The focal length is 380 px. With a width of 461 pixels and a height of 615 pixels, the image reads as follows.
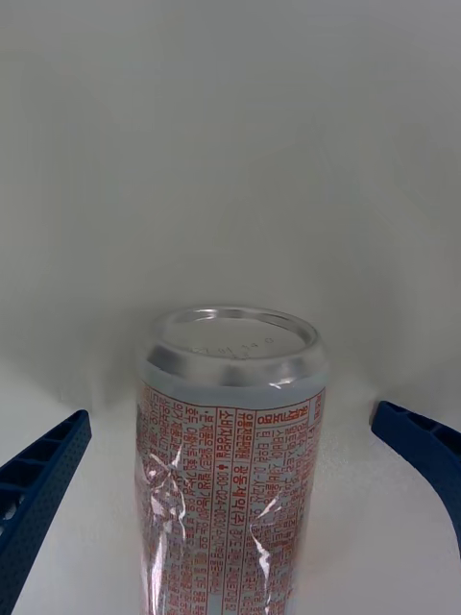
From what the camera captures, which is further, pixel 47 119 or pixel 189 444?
pixel 47 119

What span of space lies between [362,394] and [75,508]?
0.418 ft

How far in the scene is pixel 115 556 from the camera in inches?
6.43

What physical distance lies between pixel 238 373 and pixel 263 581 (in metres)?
0.060

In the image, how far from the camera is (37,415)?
0.486 feet

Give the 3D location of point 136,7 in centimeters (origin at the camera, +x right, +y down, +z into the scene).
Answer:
(-2.6, -8.6, 10.6)

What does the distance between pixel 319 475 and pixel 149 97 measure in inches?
5.54

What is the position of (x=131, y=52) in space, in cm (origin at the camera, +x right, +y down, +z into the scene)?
(-2.8, -7.6, 10.9)

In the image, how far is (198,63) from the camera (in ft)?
0.355

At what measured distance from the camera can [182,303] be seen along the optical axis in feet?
0.421

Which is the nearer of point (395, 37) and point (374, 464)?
point (395, 37)

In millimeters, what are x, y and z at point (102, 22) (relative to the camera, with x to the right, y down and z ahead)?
(-36, -84, 108)

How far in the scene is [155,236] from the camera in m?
0.123

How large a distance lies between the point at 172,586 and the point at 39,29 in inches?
6.40

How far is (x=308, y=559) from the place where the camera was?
15.1 centimetres

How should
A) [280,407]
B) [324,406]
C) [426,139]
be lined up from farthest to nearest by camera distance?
[324,406] → [426,139] → [280,407]

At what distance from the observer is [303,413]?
0.086 meters

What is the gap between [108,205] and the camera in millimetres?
122

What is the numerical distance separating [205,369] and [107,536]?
12.5cm

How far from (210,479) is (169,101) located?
106 mm

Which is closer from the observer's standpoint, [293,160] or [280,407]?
[280,407]

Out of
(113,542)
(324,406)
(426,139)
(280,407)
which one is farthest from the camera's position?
(113,542)

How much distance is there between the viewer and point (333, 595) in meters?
0.155
